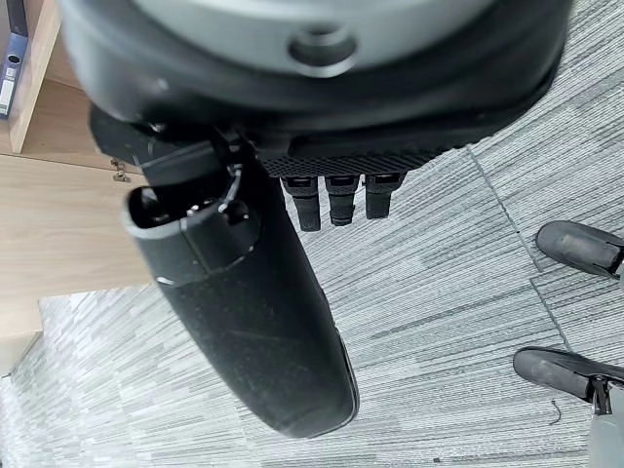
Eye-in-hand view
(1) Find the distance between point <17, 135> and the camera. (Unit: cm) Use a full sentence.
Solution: Point <17, 135> lies at roughly 82.8 cm from the camera.
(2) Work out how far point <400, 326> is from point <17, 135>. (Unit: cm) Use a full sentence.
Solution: From point <400, 326> to point <17, 135> it is 115.0 cm.
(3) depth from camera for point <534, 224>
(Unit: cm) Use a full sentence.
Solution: From the viewpoint of this photo, point <534, 224> is 51.7 cm away.
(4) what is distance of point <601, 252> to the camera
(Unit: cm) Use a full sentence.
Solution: Point <601, 252> sits 44.7 cm from the camera.
